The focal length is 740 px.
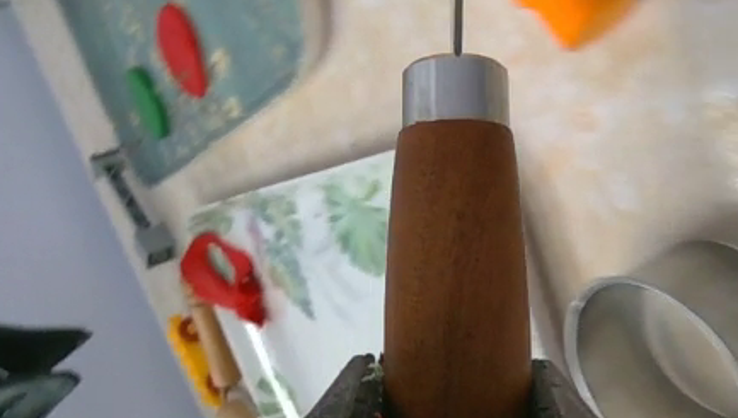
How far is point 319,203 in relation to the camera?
1.449ft

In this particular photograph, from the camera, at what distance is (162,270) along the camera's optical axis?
0.89 meters

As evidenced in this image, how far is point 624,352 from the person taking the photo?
0.807 feet

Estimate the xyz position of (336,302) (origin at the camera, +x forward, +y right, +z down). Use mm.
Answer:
(470, -19, 59)

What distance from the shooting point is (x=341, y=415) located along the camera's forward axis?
106 mm

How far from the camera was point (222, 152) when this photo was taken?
569mm

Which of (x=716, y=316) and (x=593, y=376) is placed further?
(x=593, y=376)

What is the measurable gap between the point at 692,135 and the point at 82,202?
1.00 m

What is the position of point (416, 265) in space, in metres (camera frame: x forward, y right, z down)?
(0.124, 0.008, 0.010)

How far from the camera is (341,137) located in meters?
0.40

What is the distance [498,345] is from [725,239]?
0.427ft

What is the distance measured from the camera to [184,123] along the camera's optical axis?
593mm

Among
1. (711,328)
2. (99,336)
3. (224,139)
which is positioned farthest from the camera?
(99,336)

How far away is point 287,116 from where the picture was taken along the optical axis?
451 mm

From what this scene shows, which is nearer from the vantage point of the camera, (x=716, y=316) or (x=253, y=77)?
(x=716, y=316)

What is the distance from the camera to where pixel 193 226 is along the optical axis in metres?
0.67

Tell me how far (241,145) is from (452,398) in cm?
43.6

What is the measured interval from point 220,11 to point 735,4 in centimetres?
33.9

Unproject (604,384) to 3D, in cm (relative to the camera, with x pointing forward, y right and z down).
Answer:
(24.2, 8.1, 6.0)

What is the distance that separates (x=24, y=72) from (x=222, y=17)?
725 mm

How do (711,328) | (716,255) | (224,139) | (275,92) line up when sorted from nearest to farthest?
(711,328)
(716,255)
(275,92)
(224,139)

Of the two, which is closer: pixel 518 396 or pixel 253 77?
pixel 518 396

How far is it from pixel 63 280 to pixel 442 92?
1.03 meters
